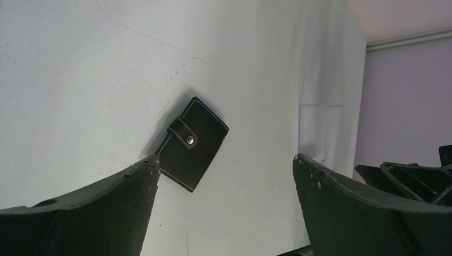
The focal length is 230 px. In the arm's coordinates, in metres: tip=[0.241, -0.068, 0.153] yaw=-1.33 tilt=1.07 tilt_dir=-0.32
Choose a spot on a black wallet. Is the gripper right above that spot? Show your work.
Black wallet: pixel (196, 130)
Where the gripper would land: (134, 142)
Error right in the image ≈ 0.076 m
Error up in the image ≈ 0.011 m
Image right, in the arm's axes = (cos(yaw), sin(yaw)) = (cos(-1.33), sin(-1.33)) = (0.238, -0.971)
Image up, in the arm's axes = (-sin(yaw), cos(yaw)) = (0.971, 0.238)
Move = error right × image right + error up × image up = 0.076 × (0.238, -0.971) + 0.011 × (0.971, 0.238) = (0.029, -0.071) m
Target = tip + move = (0.241, -0.068) + (0.029, -0.071) = (0.270, -0.139) m
Distance to move = √(0.029² + (-0.071)²) = 0.077 m
Lined up (within 0.02 m)? 0.077 ≥ 0.02, so no
